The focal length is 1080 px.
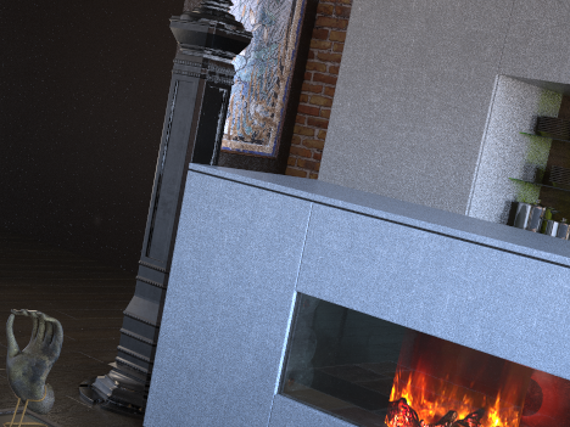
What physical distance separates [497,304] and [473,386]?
0.70 feet

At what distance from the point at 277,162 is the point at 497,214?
1.78 meters

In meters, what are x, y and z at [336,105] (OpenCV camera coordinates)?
(0.27, -0.57, 5.79)

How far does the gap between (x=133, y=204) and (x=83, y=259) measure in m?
0.46

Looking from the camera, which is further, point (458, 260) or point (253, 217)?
point (253, 217)

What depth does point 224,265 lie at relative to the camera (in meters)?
3.12

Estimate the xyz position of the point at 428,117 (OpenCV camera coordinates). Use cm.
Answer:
(71, -47, 543)

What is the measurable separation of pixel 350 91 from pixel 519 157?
0.94 metres

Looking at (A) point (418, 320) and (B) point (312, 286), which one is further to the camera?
(B) point (312, 286)

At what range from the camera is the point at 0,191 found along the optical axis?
6954mm

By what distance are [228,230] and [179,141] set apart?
20.5 inches

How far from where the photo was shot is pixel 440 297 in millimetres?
2659

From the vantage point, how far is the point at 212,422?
3121mm

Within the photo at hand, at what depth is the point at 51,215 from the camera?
6.62 meters

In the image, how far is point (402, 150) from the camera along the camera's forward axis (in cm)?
551

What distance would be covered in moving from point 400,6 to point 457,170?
916 millimetres

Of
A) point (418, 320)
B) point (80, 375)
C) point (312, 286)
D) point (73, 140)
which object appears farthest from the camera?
point (73, 140)

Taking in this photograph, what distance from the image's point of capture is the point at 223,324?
3115 mm

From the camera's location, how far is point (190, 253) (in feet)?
10.5

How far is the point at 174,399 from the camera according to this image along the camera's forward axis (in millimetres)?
3224

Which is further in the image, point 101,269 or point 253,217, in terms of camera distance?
point 101,269

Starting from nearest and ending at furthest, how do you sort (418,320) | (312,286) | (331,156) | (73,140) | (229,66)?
(418,320)
(312,286)
(229,66)
(331,156)
(73,140)

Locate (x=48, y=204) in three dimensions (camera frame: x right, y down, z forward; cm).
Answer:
(-145, -5, 665)
